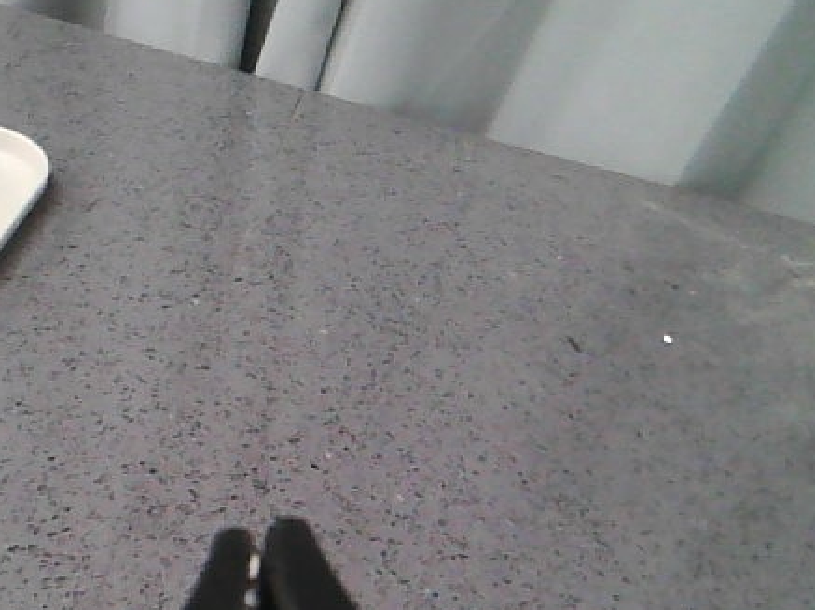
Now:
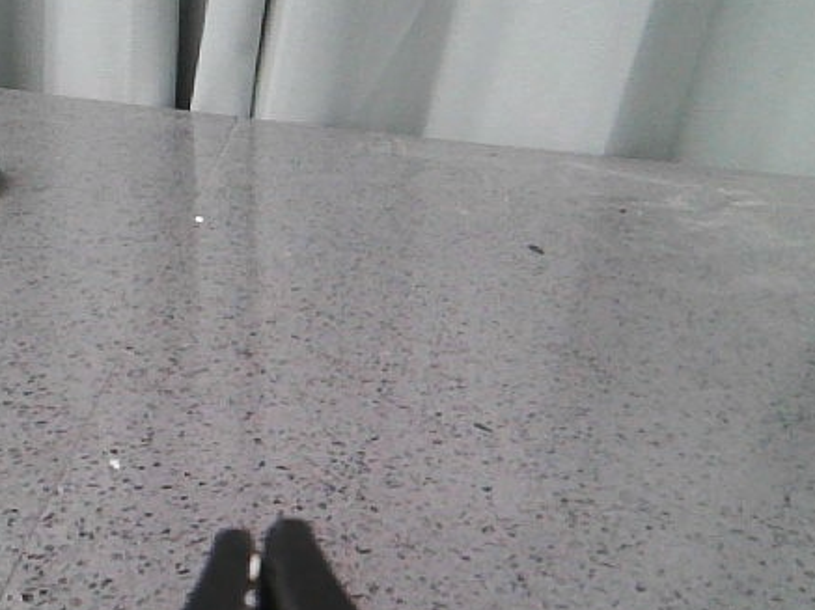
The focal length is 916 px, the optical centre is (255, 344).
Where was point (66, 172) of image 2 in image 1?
[119, 179]
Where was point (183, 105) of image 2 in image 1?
[249, 64]
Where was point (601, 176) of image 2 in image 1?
[666, 224]
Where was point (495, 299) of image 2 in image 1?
[520, 423]
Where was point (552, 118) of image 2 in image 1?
[632, 137]
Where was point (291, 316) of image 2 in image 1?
[318, 435]
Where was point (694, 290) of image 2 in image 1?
[720, 424]
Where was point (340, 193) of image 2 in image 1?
[392, 234]
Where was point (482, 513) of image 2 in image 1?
out of view
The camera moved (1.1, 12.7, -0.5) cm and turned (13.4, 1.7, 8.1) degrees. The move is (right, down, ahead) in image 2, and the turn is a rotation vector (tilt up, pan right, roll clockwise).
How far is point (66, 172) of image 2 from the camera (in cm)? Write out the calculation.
Match in image 1: (119, 179)
Lens distortion: small
Corrected for the turn = (119, 179) rotated by (-13.4, -1.7, -8.1) degrees = (86, 417)
Parallax in y = 417 − 172 = 245 px
Pixels from centre = 417 − 344 = 73 px
Depth = (focal length × move down − pixels from centre × move ahead) ÷ parallax = (916 × 12.7 − 73 × (-0.5)) ÷ 245 = (11633.2 − (-36.5)) ÷ 245 = 11669.7 ÷ 245 = 47.6 cm
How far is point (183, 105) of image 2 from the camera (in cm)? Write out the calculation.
Match in image 1: (249, 64)
Lens distortion: small
Corrected for the turn = (249, 64) rotated by (-13.4, -1.7, -8.1) degrees = (200, 291)
Parallax in y = 291 − 105 = 186 px
Pixels from centre = 291 − 344 = -53 px
Depth = (focal length × move down − pixels from centre × move ahead) ÷ parallax = (916 × 12.7 − (-53) × (-0.5)) ÷ 186 = (11633.2 − 26.5) ÷ 186 = 11606.7 ÷ 186 = 62.4 cm
